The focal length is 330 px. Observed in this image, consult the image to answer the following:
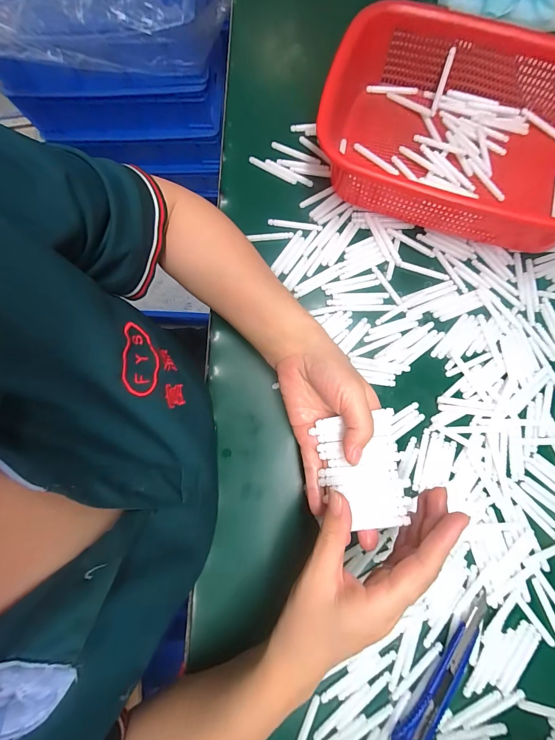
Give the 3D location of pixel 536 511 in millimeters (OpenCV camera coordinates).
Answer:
(246, 132, 299)

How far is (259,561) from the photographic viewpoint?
0.313m

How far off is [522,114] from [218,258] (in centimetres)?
37.7

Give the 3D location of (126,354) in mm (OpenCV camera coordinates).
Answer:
(-92, -11, 215)

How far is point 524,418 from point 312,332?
228 millimetres

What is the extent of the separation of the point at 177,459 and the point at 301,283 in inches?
8.01

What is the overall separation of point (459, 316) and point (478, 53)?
27.3 centimetres

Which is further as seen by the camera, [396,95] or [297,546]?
[396,95]

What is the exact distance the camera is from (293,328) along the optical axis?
0.915 ft

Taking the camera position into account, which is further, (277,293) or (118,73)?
(118,73)

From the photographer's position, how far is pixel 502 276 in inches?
12.87

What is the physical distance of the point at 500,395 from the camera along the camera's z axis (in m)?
0.309

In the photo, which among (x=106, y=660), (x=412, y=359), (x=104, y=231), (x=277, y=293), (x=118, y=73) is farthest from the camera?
(x=118, y=73)

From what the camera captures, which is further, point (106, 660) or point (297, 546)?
point (297, 546)

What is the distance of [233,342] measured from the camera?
1.158 ft

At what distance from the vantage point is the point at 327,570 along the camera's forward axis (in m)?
0.217

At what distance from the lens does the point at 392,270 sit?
33.6cm

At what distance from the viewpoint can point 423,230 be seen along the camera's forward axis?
0.337m

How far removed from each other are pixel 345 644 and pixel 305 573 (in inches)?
1.76

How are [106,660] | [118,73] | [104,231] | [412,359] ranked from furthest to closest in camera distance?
[118,73]
[412,359]
[104,231]
[106,660]

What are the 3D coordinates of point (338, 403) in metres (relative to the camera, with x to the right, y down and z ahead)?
(0.047, 0.023, 0.241)

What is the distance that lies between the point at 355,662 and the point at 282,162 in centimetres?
49.4

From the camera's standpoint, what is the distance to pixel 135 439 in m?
0.228
